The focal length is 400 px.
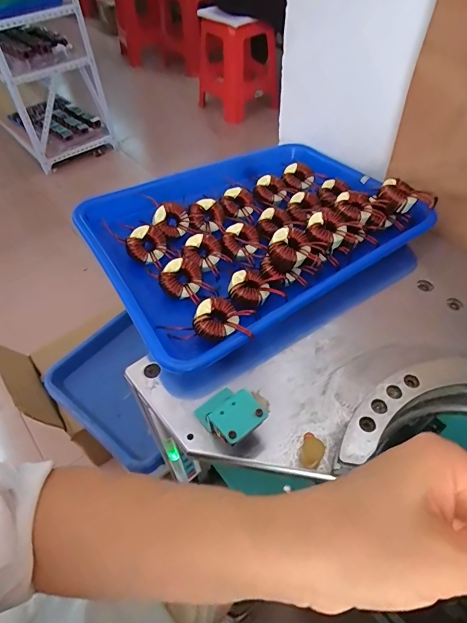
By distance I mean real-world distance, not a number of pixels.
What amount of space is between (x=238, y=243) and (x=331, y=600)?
32.3 centimetres

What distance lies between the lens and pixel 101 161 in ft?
8.155

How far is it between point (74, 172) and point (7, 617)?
8.117ft

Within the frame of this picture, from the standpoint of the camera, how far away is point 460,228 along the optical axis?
443mm

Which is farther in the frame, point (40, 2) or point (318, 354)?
point (40, 2)

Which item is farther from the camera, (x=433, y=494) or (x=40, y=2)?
(x=40, y=2)

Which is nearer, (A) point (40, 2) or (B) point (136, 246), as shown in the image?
(B) point (136, 246)

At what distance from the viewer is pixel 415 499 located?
0.166 m

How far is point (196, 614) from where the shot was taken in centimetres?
43.6

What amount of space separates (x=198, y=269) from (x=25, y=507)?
0.785ft

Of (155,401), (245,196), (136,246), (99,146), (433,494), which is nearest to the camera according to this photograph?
(433,494)

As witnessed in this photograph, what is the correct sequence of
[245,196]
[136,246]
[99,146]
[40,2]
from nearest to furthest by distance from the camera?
[136,246]
[245,196]
[40,2]
[99,146]

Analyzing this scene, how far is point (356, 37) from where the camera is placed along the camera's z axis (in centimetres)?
52.0

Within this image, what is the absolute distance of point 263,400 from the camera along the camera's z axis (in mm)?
329

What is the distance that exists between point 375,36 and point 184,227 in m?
0.358

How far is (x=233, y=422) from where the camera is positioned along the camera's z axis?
0.284m

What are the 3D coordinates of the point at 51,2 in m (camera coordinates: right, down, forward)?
(-0.928, -1.570, 2.054)

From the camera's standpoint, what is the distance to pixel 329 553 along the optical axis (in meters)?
0.160

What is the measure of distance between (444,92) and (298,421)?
12.57 inches

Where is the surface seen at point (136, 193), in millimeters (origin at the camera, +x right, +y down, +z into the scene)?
(-109, -133, 457)

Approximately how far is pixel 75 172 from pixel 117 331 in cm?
205.6

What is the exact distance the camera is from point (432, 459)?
17.8 cm

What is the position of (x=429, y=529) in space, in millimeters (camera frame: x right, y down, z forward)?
(76, 84, 156)
